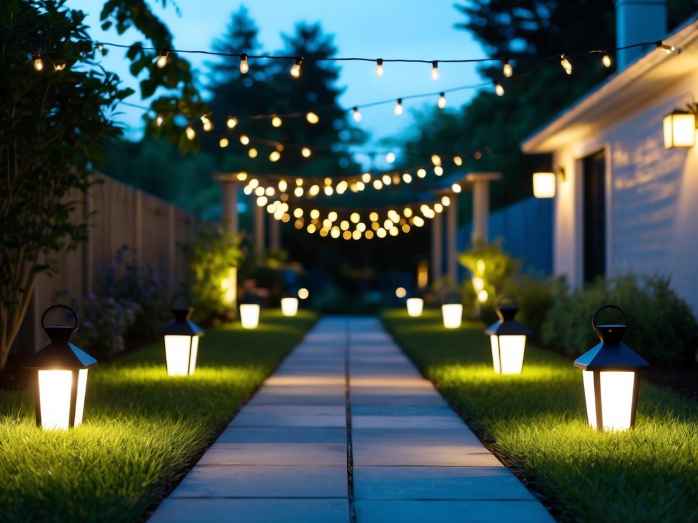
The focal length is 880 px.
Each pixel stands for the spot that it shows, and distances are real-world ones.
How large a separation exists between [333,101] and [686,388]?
120 feet

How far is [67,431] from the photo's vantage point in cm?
526

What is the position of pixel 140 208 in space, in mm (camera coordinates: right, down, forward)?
(-3151, -802, 13243)

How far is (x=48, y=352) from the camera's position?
17.6ft

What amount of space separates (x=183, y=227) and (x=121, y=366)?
8.31 meters

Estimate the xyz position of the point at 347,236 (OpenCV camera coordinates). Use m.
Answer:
(-0.04, -0.83, 28.67)

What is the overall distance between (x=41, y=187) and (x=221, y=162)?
119 ft

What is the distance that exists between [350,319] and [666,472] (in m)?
16.5

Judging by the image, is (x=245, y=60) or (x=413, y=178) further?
(x=413, y=178)

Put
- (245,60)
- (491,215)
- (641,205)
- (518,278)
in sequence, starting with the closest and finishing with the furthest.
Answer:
1. (245,60)
2. (641,205)
3. (518,278)
4. (491,215)

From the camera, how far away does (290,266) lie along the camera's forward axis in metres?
26.7

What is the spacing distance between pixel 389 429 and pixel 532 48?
2503cm

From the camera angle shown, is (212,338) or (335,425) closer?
(335,425)

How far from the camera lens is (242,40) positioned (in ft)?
151

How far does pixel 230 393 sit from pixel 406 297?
21778 millimetres

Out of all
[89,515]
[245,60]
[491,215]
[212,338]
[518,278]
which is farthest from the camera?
[491,215]

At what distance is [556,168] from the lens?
14889 mm

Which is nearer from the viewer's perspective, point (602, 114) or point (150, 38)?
point (150, 38)

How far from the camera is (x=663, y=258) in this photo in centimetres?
1013

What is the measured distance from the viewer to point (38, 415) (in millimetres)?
5369

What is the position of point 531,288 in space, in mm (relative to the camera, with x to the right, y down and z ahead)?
(2780, 417, 13346)

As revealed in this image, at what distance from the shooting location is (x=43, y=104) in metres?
7.41

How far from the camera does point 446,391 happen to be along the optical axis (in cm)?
770
